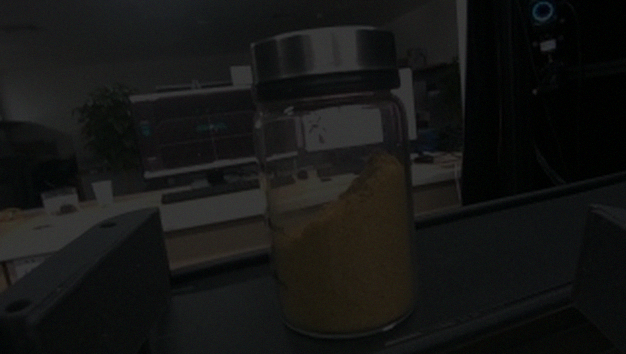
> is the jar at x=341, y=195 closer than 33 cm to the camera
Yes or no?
yes
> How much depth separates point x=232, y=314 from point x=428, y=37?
approx. 471.9 cm
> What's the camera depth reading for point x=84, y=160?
approx. 458.3 cm
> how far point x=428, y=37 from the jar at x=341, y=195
approx. 520.3 cm
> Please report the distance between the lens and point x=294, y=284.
approx. 15.8 cm
